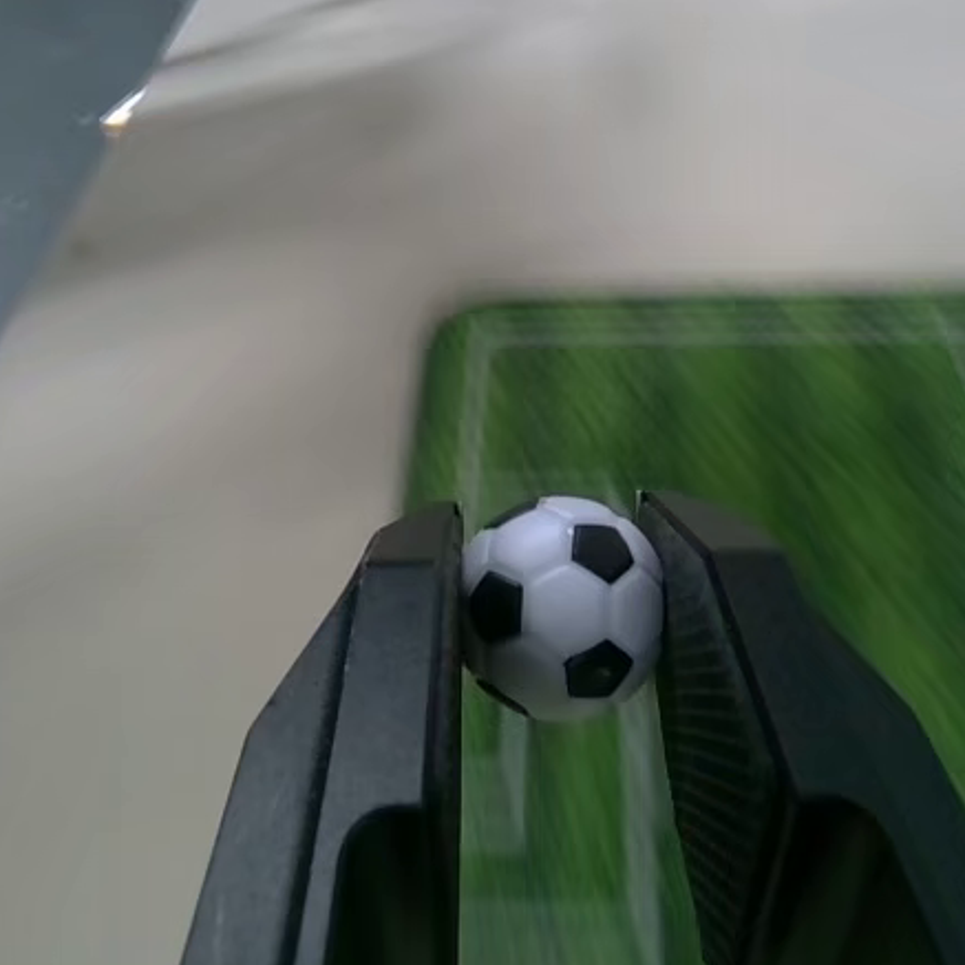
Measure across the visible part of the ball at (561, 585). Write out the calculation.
Real span ≈ 2.3 cm
Edge pixels: (558, 495), (567, 718)
Span in the image = √((567 − 558)² + (718 − 495)²) = 223 px
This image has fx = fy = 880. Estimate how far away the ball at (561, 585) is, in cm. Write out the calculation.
Depth = focal length × real span / span in the image = 880 × 2.3 / 223 = 9.1 cm
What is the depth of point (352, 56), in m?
0.297
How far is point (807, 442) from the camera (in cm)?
17.4
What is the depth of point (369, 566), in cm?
7.7
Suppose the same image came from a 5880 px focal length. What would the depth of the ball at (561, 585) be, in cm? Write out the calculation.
Depth = focal length × real span / span in the image = 5880 × 2.3 / 223 = 60.6 cm
